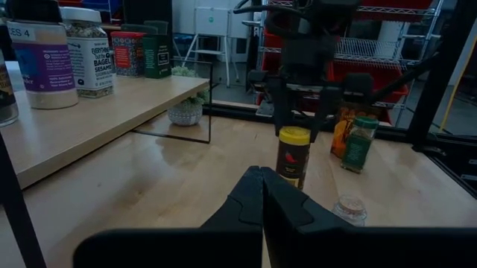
If you sort the white-lidded spice jar located at column 88, row 45 and the green-lidded jar located at column 360, row 138 by x ascending, which is at index 0, the white-lidded spice jar located at column 88, row 45 or the green-lidded jar located at column 360, row 138?
The white-lidded spice jar.
In which direction, rightward or leftward from the camera, would a sideways sweep of the green-lidded jar located at column 360, row 138 bring it into contact with the white-lidded spice jar located at column 88, row 45?
Leftward.
If a level laser beam moves downward across the image from its top, which of the green-lidded jar located at column 360, row 138 or the white-lidded spice jar located at column 88, row 45 does it cross first?
The white-lidded spice jar.
